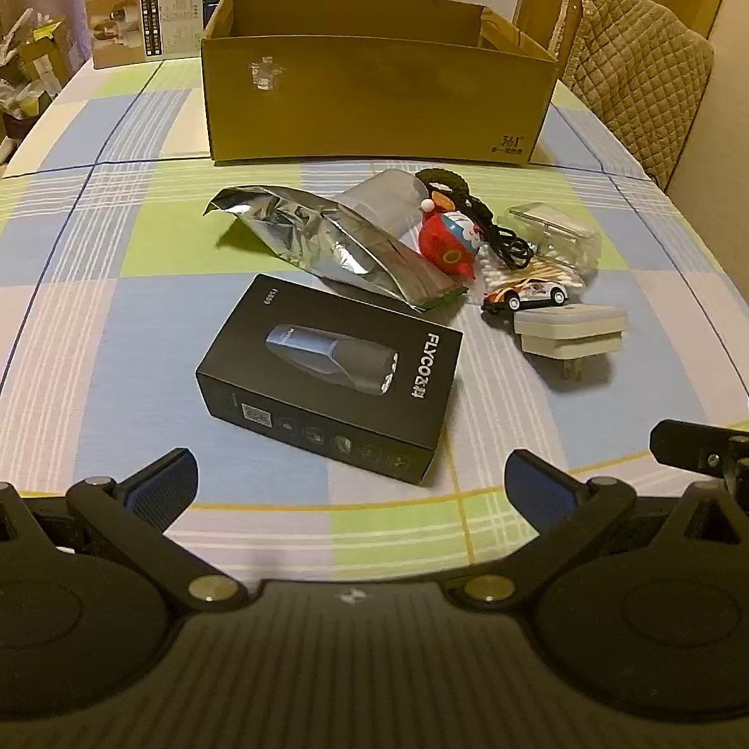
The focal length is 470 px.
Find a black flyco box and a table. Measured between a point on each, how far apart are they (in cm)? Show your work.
Black flyco box: pixel (331, 377), depth ≈ 23.5 cm
Table: pixel (50, 329), depth ≈ 28.8 cm
Difference in the image plane ≈ 20.7 cm
Depth difference = 28.8 − 23.5 = 5.3 cm
Total distance = √(difference in the image plane² + depth difference²) = √(20.7² + 5.3²) = 21.4 cm
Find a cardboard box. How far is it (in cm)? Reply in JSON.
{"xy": [375, 105], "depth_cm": 39.3}
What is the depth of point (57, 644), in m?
0.04
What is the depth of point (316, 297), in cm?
26.8
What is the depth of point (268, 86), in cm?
36.2
